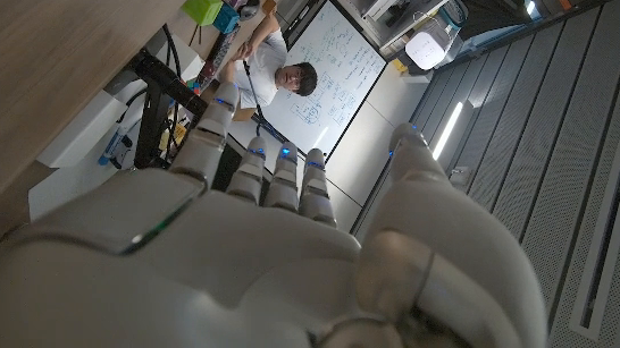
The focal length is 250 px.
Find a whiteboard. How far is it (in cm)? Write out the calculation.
Location: (310, 119)
Edges: (287, 137), (355, 30)
Size in pixels = sqrt((355 - 287)^2 + (137 - 30)^2) = 127 px
True size ≈ 114.3 cm
Depth = focal length * true size / size in pixels = 250 * 114.3 / 127 = 225.0 cm
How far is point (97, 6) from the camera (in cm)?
30.5
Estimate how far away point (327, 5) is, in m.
2.245
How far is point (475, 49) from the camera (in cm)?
265.8
